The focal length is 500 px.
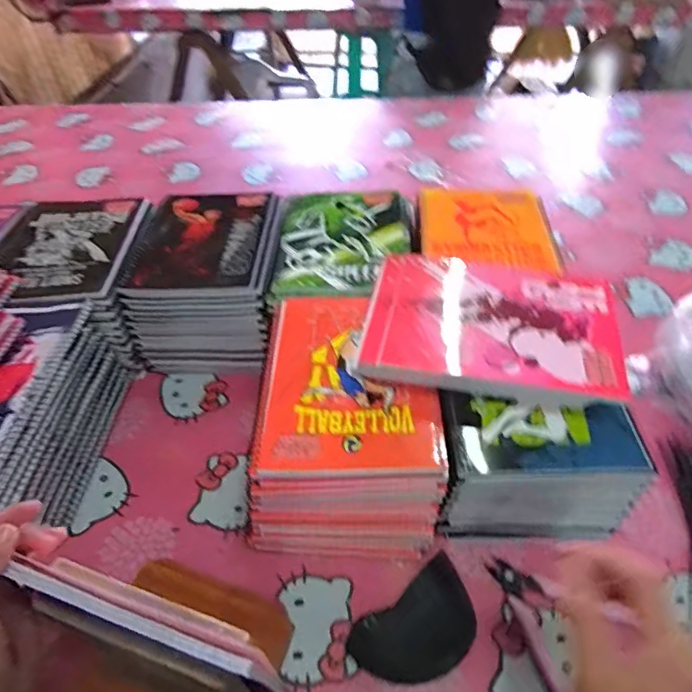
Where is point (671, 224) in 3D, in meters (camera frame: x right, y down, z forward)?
(0.526, -0.197, 0.779)

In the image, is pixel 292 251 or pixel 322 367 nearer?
pixel 322 367

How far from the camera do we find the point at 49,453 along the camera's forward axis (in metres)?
0.47

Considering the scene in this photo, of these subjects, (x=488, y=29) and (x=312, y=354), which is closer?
(x=312, y=354)

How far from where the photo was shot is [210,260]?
0.57 meters

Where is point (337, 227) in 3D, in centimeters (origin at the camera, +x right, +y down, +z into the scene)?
(-1.1, -14.7, 61.5)

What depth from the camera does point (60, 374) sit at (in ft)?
1.58

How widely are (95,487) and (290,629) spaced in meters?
0.24

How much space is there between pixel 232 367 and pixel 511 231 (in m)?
0.37

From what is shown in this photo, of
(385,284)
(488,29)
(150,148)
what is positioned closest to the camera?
(385,284)

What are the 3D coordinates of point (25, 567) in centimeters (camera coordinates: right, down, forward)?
(-19.7, 13.5, 32.1)

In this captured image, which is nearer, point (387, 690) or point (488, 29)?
point (387, 690)

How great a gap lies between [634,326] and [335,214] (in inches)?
16.53

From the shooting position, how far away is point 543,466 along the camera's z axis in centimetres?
38.0

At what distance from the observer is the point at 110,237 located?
616 millimetres

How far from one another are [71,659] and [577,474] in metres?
0.42

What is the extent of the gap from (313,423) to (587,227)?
61.1 cm

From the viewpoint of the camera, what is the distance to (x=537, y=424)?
408 mm

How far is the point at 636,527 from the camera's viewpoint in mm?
457

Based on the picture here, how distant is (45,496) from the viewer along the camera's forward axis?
462 mm

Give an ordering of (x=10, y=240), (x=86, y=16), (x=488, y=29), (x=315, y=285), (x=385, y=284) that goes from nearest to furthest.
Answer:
(x=385, y=284) < (x=315, y=285) < (x=10, y=240) < (x=488, y=29) < (x=86, y=16)

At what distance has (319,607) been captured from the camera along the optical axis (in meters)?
0.43

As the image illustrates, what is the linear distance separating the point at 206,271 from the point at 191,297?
1.35 inches
